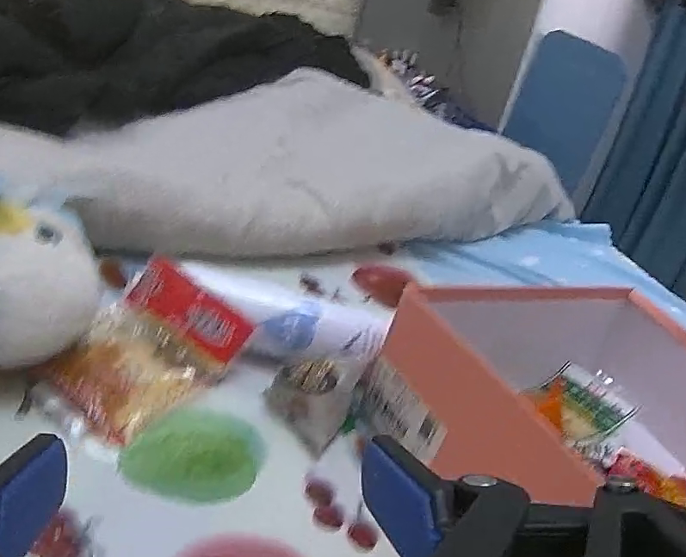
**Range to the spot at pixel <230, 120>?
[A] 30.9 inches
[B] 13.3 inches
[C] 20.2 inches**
A

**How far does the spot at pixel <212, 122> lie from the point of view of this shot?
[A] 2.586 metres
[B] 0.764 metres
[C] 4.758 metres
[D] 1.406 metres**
B

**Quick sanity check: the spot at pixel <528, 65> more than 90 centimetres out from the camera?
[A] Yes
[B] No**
A

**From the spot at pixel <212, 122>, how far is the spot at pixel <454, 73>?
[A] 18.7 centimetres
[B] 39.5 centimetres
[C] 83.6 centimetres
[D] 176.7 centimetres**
D

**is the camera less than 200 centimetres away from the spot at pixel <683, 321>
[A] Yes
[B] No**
A

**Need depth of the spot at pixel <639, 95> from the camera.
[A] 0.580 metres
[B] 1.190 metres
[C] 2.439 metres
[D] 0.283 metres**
C

